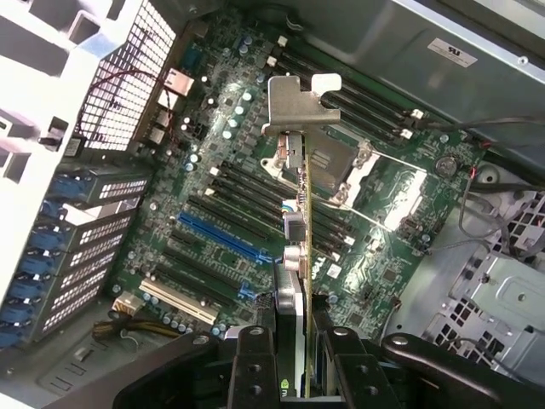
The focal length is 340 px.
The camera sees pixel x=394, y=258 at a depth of 346 mm.
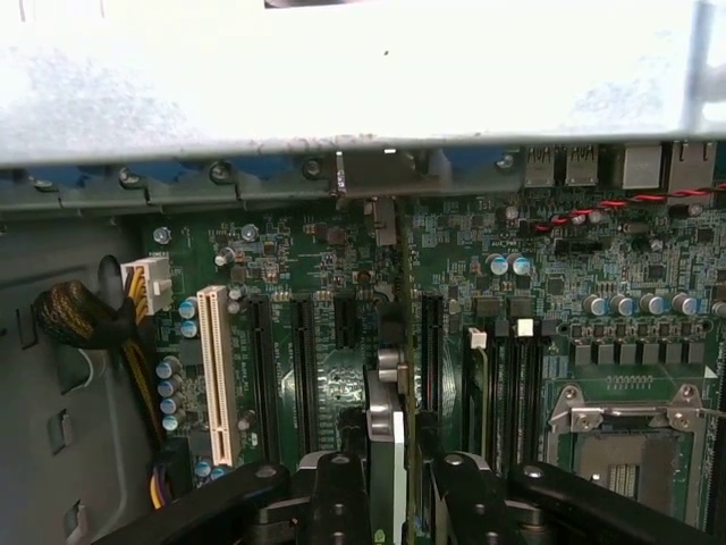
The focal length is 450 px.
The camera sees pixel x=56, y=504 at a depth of 161 mm.
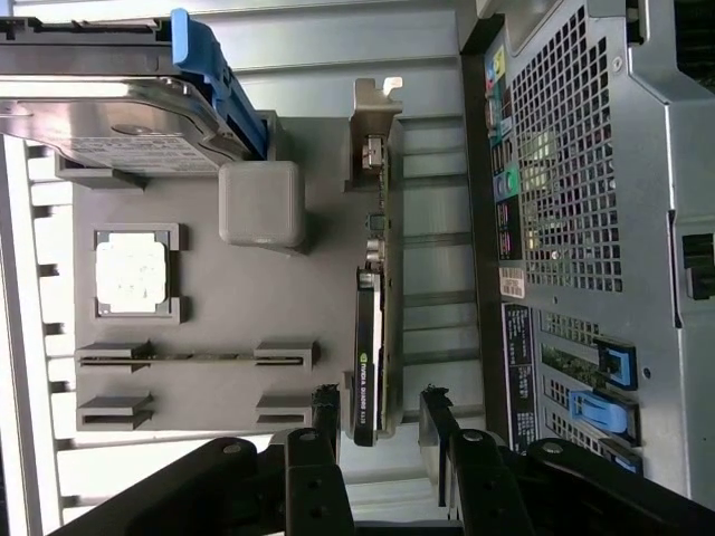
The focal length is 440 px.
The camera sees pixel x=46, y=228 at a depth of 295 mm.
